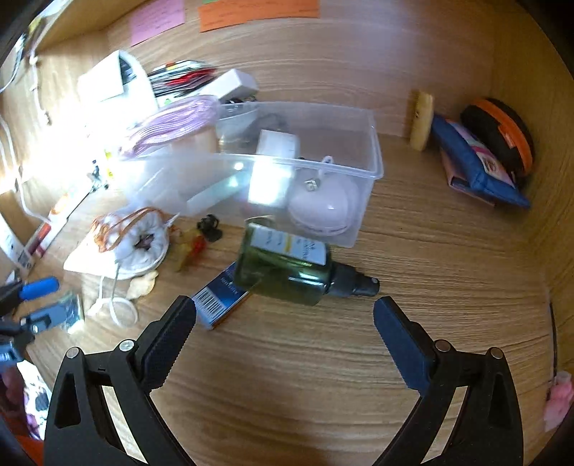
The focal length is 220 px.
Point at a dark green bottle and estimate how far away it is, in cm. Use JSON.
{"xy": [287, 267], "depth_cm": 11.6}
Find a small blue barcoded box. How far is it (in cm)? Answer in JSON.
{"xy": [221, 299], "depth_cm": 14.1}
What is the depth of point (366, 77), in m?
0.275
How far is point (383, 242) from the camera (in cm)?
17.7
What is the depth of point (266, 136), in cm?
16.2
